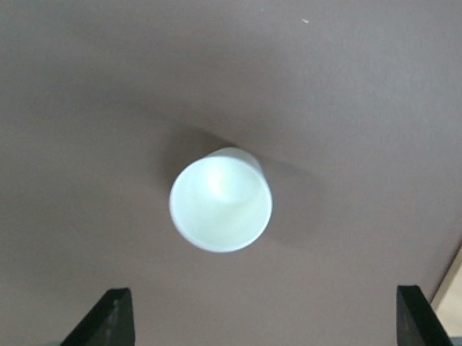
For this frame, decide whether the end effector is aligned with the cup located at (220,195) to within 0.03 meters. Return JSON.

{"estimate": false}

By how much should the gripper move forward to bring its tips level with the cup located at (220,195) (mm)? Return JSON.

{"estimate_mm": 251}

